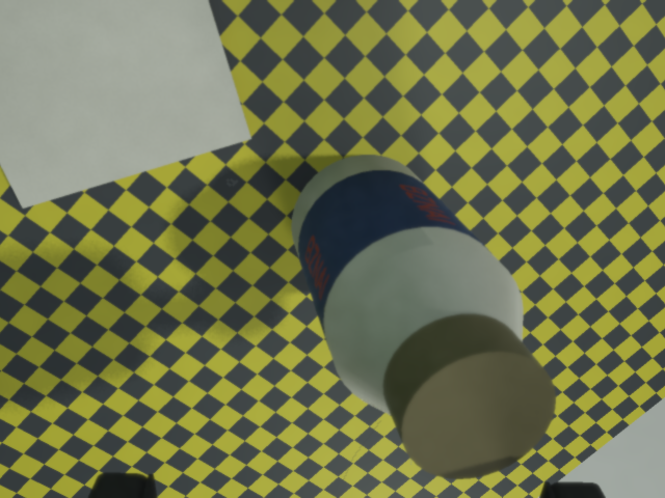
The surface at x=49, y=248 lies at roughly 18.6 cm from the camera.
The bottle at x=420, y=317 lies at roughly 12.6 cm from the camera.
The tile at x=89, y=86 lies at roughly 16.4 cm from the camera.
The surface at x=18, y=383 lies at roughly 20.3 cm from the camera.
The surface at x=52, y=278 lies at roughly 19.0 cm from the camera.
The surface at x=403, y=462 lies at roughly 25.1 cm from the camera.
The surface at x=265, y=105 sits 18.0 cm from the camera.
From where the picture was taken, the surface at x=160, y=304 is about 20.1 cm away.
